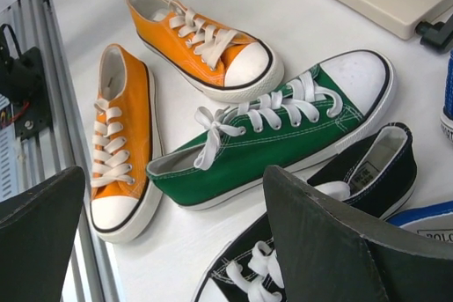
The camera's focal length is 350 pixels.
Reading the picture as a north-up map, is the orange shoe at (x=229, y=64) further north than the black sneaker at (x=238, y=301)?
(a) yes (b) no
(a)
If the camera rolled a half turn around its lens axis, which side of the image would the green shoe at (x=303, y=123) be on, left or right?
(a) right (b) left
(b)
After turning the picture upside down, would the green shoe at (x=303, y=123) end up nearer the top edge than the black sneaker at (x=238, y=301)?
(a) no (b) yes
(a)
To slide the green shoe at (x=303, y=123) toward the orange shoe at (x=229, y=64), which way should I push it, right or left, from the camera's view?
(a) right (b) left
(b)
